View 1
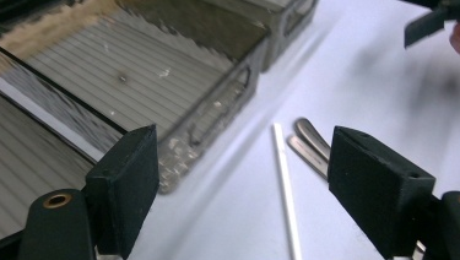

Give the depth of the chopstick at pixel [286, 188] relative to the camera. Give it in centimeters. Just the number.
23
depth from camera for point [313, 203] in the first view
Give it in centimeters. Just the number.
22
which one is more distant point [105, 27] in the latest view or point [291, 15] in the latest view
point [105, 27] in the latest view
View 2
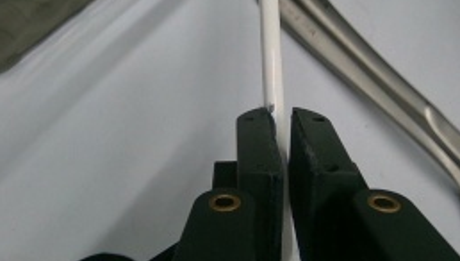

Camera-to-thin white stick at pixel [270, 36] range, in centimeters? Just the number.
12
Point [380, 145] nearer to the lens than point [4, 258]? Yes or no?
no
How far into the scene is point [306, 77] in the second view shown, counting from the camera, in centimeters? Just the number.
17
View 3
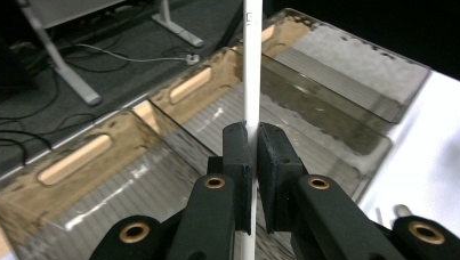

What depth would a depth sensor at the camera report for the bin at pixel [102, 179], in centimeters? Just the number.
31
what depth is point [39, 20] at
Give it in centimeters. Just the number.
122
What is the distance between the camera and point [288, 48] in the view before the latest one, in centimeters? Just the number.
18
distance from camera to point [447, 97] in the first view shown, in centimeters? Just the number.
31
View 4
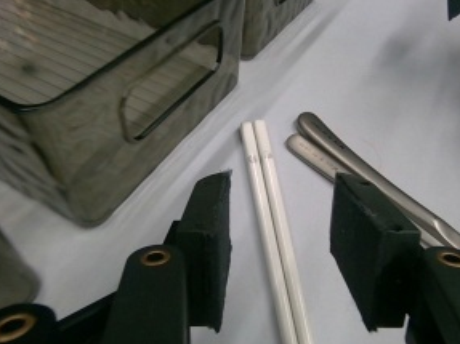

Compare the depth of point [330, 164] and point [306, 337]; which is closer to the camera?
point [306, 337]
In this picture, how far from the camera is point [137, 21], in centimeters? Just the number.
28
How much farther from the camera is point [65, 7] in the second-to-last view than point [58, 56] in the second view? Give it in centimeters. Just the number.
117
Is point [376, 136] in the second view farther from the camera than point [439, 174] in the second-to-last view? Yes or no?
no
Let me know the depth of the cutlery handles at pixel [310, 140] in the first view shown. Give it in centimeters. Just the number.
25
